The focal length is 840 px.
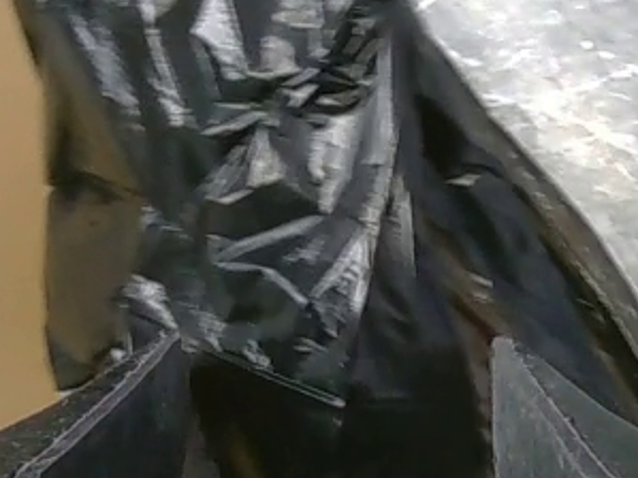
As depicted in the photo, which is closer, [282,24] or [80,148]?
[282,24]

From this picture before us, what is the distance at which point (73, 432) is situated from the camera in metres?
0.101

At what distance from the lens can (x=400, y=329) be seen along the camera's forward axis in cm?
15.6

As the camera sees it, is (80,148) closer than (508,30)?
Yes

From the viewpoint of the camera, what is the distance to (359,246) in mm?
154

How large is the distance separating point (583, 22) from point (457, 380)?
287 mm

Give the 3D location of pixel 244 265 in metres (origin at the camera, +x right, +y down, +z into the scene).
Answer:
(-0.014, 0.005, 0.158)

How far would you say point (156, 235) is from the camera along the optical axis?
165 millimetres

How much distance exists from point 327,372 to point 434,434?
0.089ft

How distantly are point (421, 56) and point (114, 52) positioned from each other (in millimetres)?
62

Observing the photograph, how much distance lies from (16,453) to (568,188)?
335mm

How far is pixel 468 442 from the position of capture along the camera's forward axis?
164mm

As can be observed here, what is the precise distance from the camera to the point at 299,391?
5.94 inches

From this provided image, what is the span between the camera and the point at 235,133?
0.163 metres

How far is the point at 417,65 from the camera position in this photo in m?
0.172

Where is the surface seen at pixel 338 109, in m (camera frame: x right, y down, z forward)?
(0.004, -0.025, 0.161)

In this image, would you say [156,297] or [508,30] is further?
[508,30]

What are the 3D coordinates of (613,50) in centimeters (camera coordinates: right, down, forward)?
(13.9, -8.9, 39.0)

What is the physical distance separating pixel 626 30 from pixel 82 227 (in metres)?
0.295

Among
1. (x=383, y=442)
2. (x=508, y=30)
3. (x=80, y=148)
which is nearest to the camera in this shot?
(x=383, y=442)

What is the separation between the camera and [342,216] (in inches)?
6.14

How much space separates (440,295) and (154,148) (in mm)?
63

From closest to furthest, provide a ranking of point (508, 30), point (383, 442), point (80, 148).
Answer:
point (383, 442), point (80, 148), point (508, 30)
